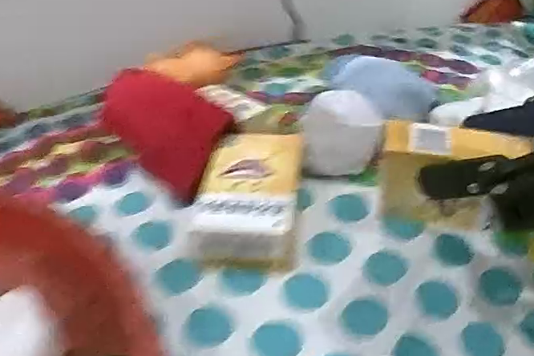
which way does the red tray at (x=78, y=275) move in the image to get to the red cloth at (x=171, y=127), up or down? -> Up
Which horizontal direction must the red cloth at (x=171, y=127) itself travel to be centred in the picture? -> Right
With the red tray at (x=78, y=275) as the reference, is the red cloth at (x=171, y=127) to its left or right in the image? -> Right
Quick check: is the red cloth at (x=171, y=127) less than 2.6 cm wide? Return a boolean. -> False
